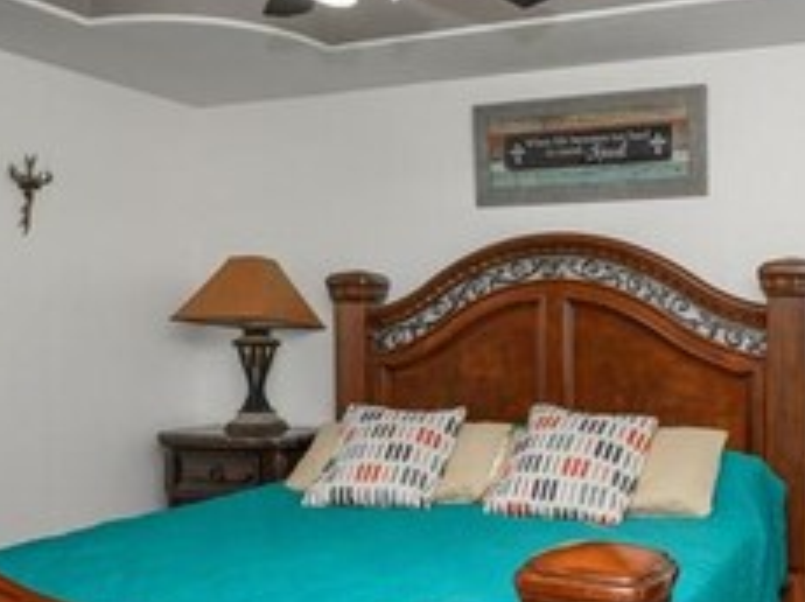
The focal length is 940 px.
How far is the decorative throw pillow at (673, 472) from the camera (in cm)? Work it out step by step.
Edge pixels: (631, 512), (726, 433)
True span ≈ 39.9 cm
Span in pixels = √((726 - 631)² + (512 - 433)²) = 124 px
Depth = focal length · true span / span in pixels = 940 · 39.9 / 124 = 302.5 cm
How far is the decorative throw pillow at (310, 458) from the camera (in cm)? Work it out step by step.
Edge pixels: (339, 422), (294, 491)
True span ≈ 31.1 cm
Span in pixels = √((339 - 294)² + (491 - 422)²) = 82 px
Depth = focal length · true span / span in pixels = 940 · 31.1 / 82 = 356.5 cm
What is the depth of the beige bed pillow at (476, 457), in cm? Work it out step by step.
Edge pixels: (493, 422), (460, 504)
True span ≈ 31.6 cm
Span in pixels = √((493 - 460)² + (504 - 422)²) = 88 px
Depth = focal length · true span / span in pixels = 940 · 31.6 / 88 = 337.5 cm
